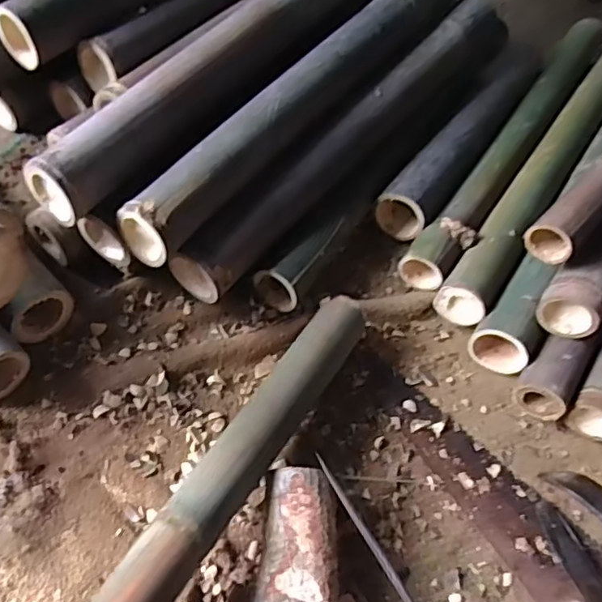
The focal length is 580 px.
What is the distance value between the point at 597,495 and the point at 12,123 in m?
0.878

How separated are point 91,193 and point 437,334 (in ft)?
1.461

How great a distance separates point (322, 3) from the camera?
2.710 ft

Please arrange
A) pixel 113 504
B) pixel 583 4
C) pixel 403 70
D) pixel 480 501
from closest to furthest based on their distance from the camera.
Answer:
pixel 113 504, pixel 480 501, pixel 403 70, pixel 583 4

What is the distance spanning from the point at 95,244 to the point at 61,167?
127 millimetres

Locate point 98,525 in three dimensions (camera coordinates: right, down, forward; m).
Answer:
(-0.203, 0.225, 0.548)

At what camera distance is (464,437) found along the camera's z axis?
2.222 ft

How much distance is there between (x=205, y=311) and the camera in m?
0.699

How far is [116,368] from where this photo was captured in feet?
2.103

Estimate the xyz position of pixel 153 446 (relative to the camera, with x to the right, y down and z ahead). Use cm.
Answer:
(-15.9, 15.6, 60.4)

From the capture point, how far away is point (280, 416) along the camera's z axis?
0.572 meters

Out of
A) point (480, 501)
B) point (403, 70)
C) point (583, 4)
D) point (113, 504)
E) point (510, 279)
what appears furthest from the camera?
point (583, 4)

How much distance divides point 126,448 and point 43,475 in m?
0.089

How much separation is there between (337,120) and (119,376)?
40.6 cm

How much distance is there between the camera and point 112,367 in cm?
64.2

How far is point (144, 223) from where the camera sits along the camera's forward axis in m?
0.590

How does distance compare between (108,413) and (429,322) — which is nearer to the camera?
(108,413)

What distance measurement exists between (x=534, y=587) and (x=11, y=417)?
56.8 centimetres

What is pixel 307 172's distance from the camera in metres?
0.716

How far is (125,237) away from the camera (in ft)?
2.070

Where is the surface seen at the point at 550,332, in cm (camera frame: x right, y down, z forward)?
(28.4, 3.9, 70.7)

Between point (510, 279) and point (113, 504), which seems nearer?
point (113, 504)

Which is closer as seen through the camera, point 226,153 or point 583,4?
point 226,153
